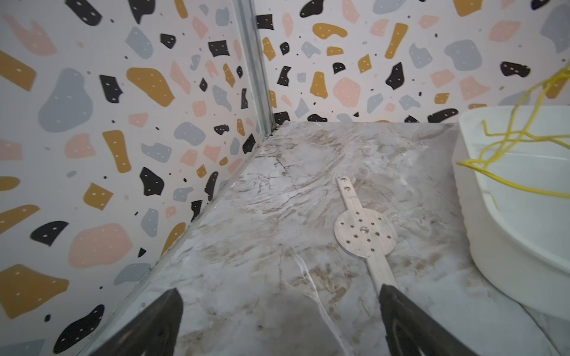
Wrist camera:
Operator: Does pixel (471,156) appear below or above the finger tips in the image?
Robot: Above.
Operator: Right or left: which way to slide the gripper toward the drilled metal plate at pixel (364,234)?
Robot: Right.
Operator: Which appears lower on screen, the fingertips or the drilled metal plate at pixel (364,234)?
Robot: The fingertips.
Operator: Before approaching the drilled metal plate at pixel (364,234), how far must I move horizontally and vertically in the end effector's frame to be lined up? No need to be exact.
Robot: 9 centimetres right, then 5 centimetres down.
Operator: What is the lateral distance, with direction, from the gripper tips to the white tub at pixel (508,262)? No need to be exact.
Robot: 17 centimetres right.
